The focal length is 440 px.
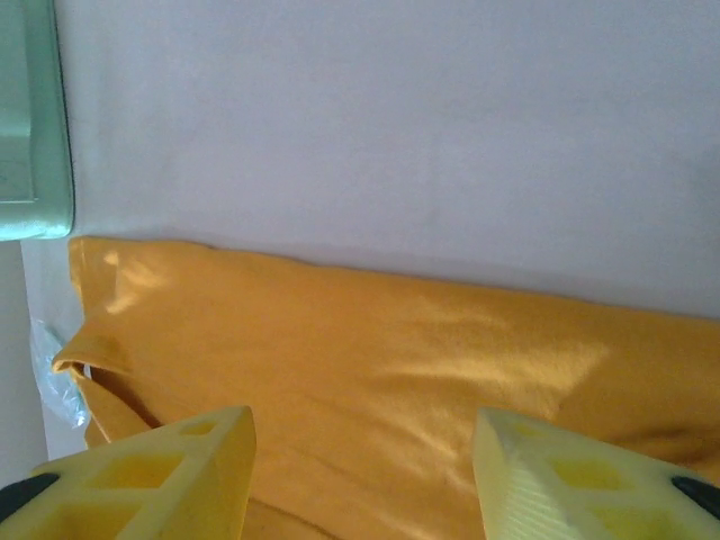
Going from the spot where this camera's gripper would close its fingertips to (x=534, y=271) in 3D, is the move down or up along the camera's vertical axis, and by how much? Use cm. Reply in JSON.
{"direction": "up", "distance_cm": 3.3}

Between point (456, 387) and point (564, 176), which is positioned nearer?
point (564, 176)

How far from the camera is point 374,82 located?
0.156m

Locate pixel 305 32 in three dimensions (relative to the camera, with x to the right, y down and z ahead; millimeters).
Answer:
(-21, -94, 174)

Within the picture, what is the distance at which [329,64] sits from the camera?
0.168m

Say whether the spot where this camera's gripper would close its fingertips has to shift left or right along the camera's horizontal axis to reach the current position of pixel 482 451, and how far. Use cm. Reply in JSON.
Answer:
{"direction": "right", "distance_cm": 2.4}

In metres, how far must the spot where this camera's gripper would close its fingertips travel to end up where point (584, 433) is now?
0.067

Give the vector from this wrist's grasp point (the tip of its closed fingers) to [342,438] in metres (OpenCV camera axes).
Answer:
(-0.008, 0.038, 0.095)

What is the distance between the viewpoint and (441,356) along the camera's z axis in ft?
0.495

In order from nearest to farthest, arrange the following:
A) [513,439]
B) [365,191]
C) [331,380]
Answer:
[513,439]
[365,191]
[331,380]

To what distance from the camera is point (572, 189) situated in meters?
0.119

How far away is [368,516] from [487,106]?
0.164 metres

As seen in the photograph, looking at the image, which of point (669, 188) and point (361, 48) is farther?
point (361, 48)

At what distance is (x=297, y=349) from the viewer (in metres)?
0.201

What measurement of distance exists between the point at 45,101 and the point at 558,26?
36.7cm

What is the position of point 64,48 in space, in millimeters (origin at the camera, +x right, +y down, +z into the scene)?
(-224, -169, 335)

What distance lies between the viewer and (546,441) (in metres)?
0.075

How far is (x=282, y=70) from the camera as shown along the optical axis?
0.185 meters

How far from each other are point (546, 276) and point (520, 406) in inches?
1.60

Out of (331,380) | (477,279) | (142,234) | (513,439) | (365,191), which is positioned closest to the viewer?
(513,439)

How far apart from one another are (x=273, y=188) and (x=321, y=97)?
4.6 cm

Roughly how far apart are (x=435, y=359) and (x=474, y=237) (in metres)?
0.044

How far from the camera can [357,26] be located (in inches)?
6.19

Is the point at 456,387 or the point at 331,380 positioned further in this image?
the point at 331,380

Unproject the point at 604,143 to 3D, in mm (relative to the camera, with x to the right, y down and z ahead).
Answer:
(63, -33, 112)

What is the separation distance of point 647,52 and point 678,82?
0.034 feet

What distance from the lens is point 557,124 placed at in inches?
4.69
